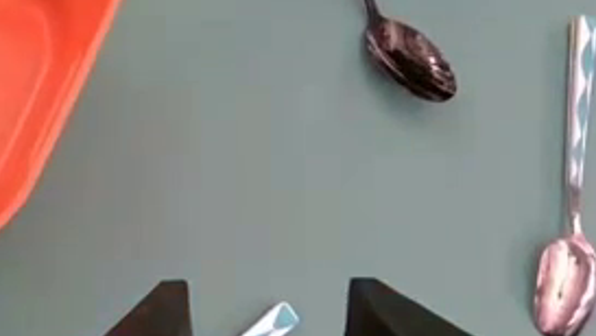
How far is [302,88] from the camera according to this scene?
33.8 cm

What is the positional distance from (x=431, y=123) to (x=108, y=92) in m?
0.16

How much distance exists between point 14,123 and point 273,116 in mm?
115

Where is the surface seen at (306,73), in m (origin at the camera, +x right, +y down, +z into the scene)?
(0.003, -0.044, 0.341)

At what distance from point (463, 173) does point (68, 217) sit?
7.57 inches

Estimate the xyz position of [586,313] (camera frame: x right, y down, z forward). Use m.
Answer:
(0.139, 0.071, 0.368)

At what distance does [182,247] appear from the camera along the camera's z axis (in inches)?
11.55

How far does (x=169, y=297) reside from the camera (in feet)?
0.30

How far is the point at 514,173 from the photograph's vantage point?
0.38 metres

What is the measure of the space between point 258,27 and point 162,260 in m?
0.12

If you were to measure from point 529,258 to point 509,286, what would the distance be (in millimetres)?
19

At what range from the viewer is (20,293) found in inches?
10.29

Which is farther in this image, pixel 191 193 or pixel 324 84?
pixel 324 84

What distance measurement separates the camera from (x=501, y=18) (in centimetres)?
39.9

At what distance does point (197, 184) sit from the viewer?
304 mm

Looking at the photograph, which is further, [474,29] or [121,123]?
[474,29]

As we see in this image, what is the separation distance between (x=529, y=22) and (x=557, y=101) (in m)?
0.04

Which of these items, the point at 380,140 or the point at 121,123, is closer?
the point at 121,123

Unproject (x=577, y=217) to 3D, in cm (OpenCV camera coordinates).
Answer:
(14.0, 2.5, 38.4)

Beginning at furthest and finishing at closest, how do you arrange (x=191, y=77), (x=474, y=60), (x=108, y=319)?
(x=474, y=60) → (x=191, y=77) → (x=108, y=319)

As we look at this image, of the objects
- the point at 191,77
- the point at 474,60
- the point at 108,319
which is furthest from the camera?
the point at 474,60

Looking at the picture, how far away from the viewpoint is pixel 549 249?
0.37 meters

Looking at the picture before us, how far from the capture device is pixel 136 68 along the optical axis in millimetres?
306
